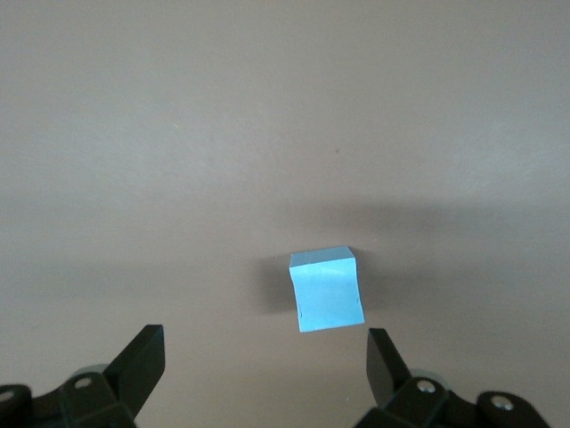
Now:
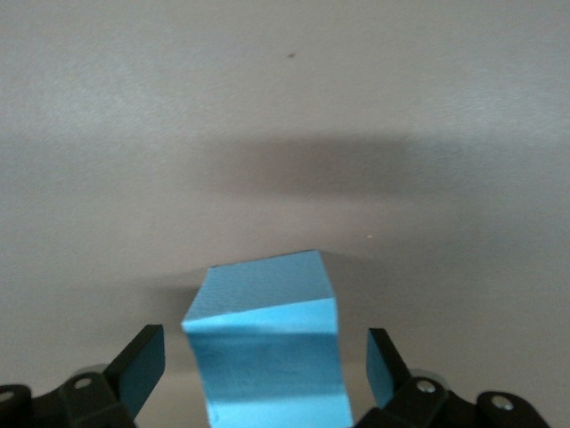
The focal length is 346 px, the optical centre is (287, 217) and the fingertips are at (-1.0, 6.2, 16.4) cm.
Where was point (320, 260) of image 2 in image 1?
[348, 249]
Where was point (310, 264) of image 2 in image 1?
[343, 250]
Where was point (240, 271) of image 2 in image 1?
[308, 254]
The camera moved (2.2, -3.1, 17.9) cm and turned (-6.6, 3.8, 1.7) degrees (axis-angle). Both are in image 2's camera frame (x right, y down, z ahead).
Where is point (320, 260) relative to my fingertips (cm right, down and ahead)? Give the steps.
In image 1: (348, 249)
Lens distortion: small
Without the rotation = (348, 249) rotated by (6.6, -3.8, -1.7) degrees = (325, 207)
Disparity in y = 207 − 260 = -53 px
Pixels from centre = 207 − 217 = -10 px
Depth = (focal length × move down − pixels from centre × move ahead) / disparity = (346 × (-3.1) − (-10) × 17.9) / (-53) = (-1072.6 − (-179)) / (-53) = -893.6 / (-53) = 16.9 cm
Right of the camera = (x − centre x) × depth / focal length = (320 − 287) × 16.9 / 346 = 1.6 cm
Down from the camera = (y − centre y) × depth / focal length = (260 − 217) × 16.9 / 346 = 2.1 cm
From the fingertips = (right, down, depth) − fingertips = (1.6, 2.1, 16.9) − (-1.0, 6.2, 16.4) = (2.6, -4.1, 0.5) cm
Between the fingers? no
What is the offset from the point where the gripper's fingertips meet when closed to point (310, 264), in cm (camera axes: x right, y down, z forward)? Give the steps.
In image 1: (343, 250)
Lens distortion: small
Without the rotation = (343, 250) rotated by (6.6, -3.8, -1.7) degrees = (320, 209)
Disparity in y = 209 − 264 = -55 px
Pixels from centre = 209 − 217 = -8 px
Depth = (focal length × move down − pixels from centre × move ahead) / disparity = (346 × (-3.1) − (-8) × 17.9) / (-55) = (-1072.6 − (-143.2)) / (-55) = -929.4 / (-55) = 16.9 cm
Right of the camera = (x − centre x) × depth / focal length = (310 − 287) × 16.9 / 346 = 1.1 cm
Down from the camera = (y − centre y) × depth / focal length = (264 − 217) × 16.9 / 346 = 2.3 cm
From the fingertips = (right, down, depth) − fingertips = (1.1, 2.3, 16.9) − (-1.0, 6.2, 16.4) = (2.1, -3.9, 0.5) cm
Between the fingers? no
